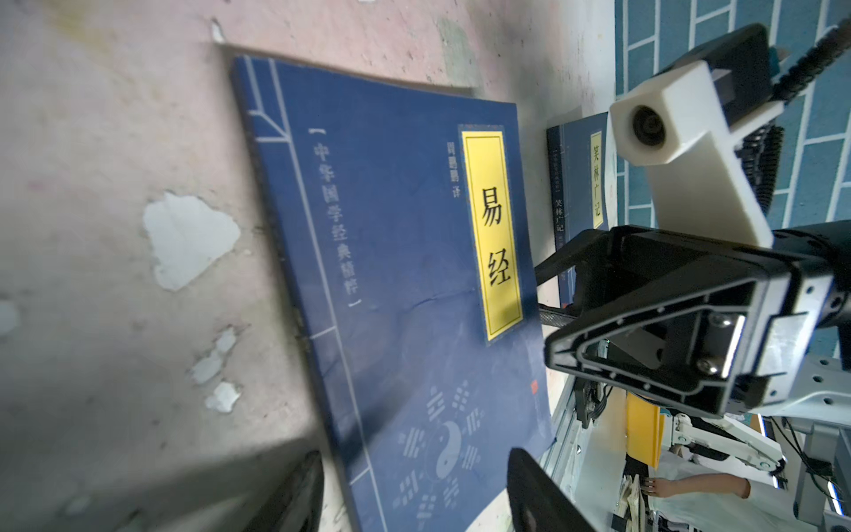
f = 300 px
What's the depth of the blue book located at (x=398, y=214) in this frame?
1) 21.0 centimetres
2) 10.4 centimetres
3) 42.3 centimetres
2
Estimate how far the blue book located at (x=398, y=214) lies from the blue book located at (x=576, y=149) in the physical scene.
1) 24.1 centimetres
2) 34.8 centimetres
1
